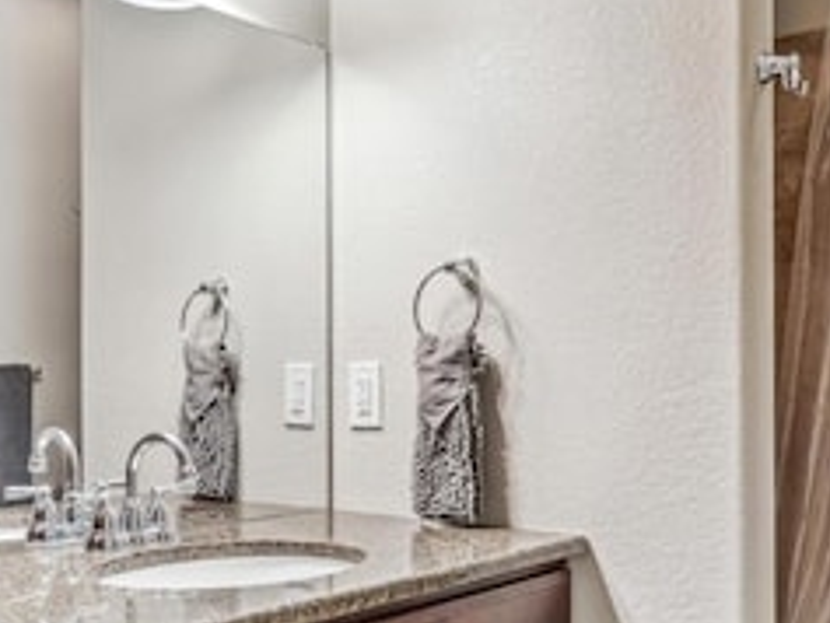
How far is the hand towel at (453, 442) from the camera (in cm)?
193.4
